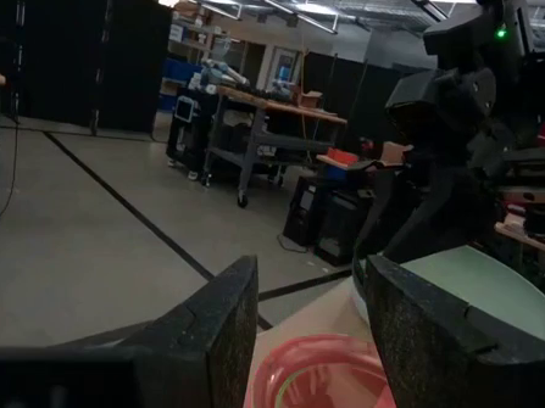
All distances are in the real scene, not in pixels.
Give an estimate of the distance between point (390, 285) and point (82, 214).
10.2 feet
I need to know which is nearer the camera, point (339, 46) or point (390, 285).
Point (390, 285)
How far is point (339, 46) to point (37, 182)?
14.7 feet
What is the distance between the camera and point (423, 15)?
17.7 feet
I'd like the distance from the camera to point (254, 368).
0.9 feet
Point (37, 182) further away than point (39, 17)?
No
